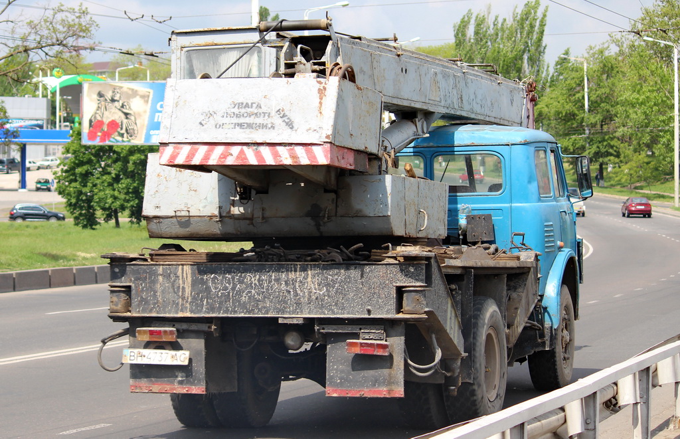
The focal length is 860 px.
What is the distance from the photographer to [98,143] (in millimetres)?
33594

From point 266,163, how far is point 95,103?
28605 millimetres

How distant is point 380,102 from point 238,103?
3.75ft

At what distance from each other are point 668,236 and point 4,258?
29609 mm

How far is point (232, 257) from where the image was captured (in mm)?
6203

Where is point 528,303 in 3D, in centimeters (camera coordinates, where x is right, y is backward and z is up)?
(169, -772, -75)

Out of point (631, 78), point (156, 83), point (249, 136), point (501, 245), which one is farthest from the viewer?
point (631, 78)

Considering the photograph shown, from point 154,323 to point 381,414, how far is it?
2483 mm

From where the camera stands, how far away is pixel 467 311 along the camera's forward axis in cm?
642

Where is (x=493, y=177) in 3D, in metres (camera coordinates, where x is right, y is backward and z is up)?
(1.49, -8.41, 0.41)

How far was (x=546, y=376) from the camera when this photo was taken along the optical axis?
340 inches

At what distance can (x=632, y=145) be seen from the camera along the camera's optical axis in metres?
71.9

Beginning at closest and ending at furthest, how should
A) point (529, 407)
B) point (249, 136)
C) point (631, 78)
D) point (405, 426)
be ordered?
1. point (529, 407)
2. point (249, 136)
3. point (405, 426)
4. point (631, 78)

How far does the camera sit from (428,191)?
6.64 m

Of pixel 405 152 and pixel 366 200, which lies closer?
pixel 366 200

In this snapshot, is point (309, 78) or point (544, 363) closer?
point (309, 78)

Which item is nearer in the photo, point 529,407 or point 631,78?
point 529,407

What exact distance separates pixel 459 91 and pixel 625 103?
2603 inches

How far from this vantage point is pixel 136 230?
3944 centimetres

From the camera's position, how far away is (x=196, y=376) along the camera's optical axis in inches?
231

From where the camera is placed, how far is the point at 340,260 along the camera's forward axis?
567cm

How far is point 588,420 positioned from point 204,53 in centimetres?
378

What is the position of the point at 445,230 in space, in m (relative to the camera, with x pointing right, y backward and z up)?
(0.86, -7.05, -0.09)
